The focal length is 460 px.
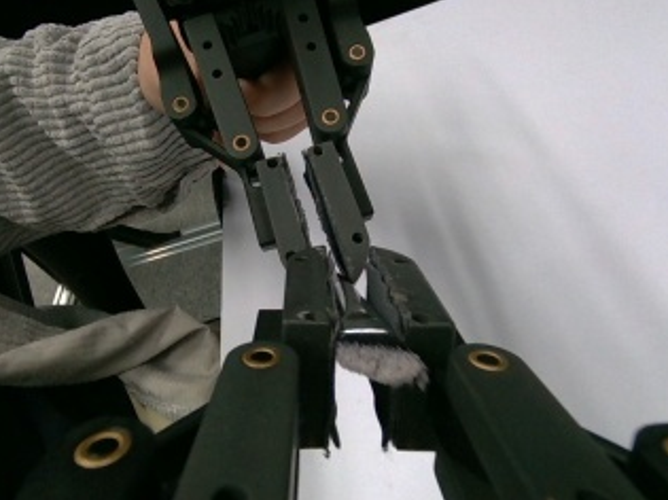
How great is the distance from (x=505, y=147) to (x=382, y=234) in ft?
0.33

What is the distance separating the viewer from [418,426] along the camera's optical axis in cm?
7.7

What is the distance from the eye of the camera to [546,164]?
29.0 centimetres

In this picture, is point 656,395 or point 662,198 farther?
point 662,198

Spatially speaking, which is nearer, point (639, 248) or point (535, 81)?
point (639, 248)

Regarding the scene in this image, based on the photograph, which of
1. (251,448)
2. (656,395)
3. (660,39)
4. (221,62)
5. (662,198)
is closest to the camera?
(251,448)

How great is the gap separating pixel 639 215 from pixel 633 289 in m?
0.05

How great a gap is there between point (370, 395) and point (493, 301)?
79mm

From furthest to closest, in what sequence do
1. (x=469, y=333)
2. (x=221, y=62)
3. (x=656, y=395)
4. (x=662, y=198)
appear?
(x=662, y=198) > (x=469, y=333) > (x=656, y=395) > (x=221, y=62)

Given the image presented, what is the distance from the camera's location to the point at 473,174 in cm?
30.1

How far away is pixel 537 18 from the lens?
39.3 cm

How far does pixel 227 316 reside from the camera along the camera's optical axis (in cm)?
28.0

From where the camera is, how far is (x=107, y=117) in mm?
241

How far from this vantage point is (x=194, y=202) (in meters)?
1.53

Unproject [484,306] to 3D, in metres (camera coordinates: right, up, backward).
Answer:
(0.076, -0.029, -0.240)

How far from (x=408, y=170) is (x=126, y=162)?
0.18m

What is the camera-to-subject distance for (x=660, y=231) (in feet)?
0.79

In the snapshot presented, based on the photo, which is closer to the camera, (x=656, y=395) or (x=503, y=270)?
(x=656, y=395)

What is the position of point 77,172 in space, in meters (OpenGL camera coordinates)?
(-0.165, 0.050, -0.285)

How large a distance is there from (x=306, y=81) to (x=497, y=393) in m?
0.11

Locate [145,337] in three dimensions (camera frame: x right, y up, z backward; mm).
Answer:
(-155, -72, -367)

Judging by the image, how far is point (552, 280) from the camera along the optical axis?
23.9cm
